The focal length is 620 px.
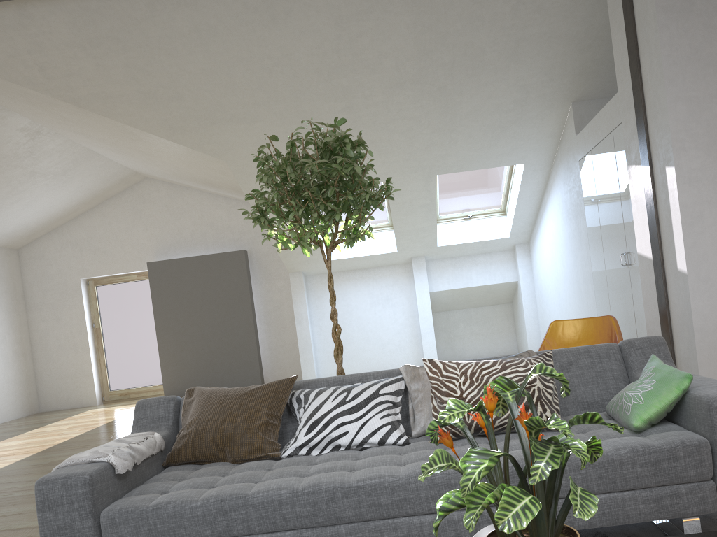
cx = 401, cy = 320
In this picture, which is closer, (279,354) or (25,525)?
(25,525)

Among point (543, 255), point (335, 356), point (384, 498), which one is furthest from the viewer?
point (543, 255)

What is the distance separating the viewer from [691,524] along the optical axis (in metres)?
2.14

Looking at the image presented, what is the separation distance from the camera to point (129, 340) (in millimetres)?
10642

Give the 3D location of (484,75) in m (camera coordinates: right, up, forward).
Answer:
(0.78, 2.31, 5.85)

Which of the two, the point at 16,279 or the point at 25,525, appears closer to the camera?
the point at 25,525

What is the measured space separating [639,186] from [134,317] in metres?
8.85

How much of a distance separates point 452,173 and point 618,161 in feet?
10.1

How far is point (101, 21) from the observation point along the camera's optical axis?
15.9ft

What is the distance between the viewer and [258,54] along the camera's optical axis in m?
5.32

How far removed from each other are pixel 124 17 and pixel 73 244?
21.7 feet

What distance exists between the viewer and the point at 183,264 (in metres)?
10.1

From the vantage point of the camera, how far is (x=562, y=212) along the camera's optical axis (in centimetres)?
722

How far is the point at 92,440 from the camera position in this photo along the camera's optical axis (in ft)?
21.5

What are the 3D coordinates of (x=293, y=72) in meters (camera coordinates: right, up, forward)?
(-0.97, 2.22, 5.55)

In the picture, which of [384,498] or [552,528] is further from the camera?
[384,498]

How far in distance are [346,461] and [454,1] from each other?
4132 millimetres

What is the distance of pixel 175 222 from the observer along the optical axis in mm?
10377

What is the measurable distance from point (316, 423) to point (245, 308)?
7.79 metres

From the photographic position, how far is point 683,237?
385 cm

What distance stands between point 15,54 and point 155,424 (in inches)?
155

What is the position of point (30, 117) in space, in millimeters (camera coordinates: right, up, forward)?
(-4176, 2286, 6994)

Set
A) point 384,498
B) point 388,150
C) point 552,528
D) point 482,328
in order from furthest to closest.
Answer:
point 482,328, point 388,150, point 384,498, point 552,528
